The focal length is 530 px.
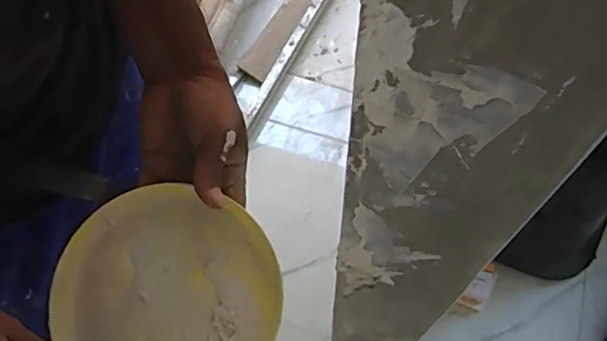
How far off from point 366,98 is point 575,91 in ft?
0.317

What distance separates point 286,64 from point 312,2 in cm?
21.6

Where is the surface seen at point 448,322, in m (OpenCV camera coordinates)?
(0.334, 0.350, 1.192)

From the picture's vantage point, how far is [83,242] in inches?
17.70

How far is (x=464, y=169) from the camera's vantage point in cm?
29.7

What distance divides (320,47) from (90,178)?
113.8 cm

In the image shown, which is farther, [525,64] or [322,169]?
[322,169]

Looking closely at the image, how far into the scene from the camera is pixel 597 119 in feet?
0.753

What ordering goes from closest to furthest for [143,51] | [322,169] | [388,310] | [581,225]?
[143,51] < [388,310] < [581,225] < [322,169]

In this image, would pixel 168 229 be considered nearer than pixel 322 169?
Yes

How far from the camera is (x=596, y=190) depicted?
3.334 ft

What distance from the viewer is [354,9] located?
1.638 metres

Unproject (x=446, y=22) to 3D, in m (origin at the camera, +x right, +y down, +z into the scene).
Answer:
(0.057, -0.059, 0.207)

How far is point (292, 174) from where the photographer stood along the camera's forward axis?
1361mm

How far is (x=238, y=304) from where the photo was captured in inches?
17.00

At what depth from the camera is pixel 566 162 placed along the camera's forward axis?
10.34 inches

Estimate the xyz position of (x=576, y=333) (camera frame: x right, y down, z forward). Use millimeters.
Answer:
(636, 379, 1179)

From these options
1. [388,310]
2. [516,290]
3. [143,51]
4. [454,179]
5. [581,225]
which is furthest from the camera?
[516,290]

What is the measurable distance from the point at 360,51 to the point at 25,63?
0.241 meters

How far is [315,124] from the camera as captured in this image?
1.442 m

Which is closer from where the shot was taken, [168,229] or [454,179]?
[454,179]

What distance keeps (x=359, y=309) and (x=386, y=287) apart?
0.396 ft

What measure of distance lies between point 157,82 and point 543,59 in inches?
11.93
